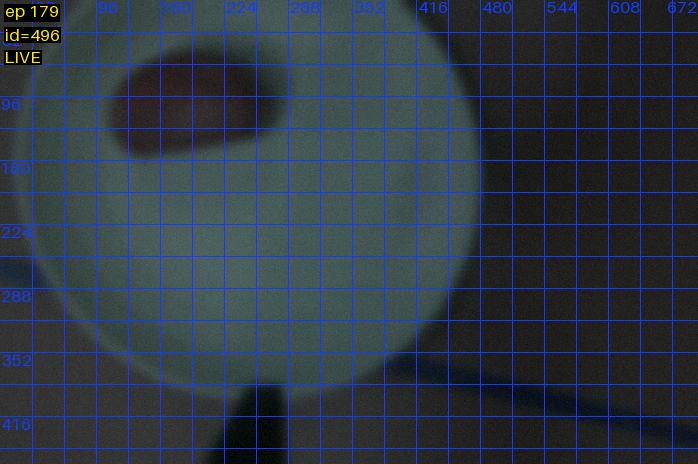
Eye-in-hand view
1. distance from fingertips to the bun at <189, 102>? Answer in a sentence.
I'd put it at 0.180 meters.
